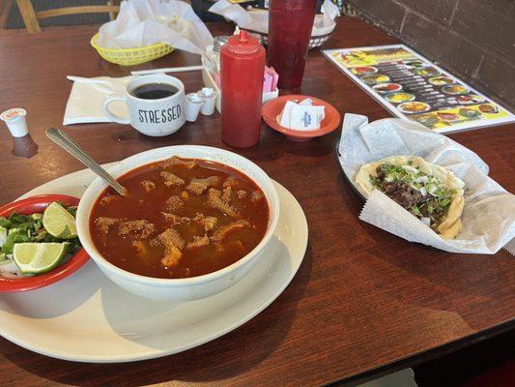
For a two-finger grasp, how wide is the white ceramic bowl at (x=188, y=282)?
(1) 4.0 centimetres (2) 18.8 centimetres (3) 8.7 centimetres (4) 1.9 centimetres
(2)
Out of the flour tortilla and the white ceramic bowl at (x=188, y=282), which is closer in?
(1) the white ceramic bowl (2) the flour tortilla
(1)
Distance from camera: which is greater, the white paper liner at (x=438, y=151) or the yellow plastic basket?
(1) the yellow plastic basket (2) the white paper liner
(1)
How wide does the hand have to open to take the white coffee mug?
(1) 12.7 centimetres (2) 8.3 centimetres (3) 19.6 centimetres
(2)
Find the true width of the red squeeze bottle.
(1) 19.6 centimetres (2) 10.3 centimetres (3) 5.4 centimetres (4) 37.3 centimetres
(3)
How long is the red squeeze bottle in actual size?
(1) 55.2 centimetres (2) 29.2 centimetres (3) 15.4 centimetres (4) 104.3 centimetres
(3)
